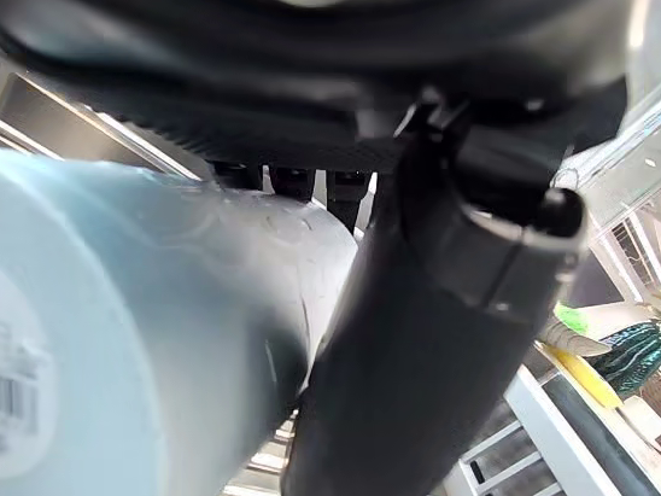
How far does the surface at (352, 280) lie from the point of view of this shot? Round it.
7cm.
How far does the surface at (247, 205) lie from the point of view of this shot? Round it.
8cm.
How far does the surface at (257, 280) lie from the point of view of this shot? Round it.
7cm.
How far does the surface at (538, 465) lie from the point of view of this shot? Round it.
21cm.
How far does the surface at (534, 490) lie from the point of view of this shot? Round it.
21cm.
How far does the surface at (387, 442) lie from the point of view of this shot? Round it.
7cm.
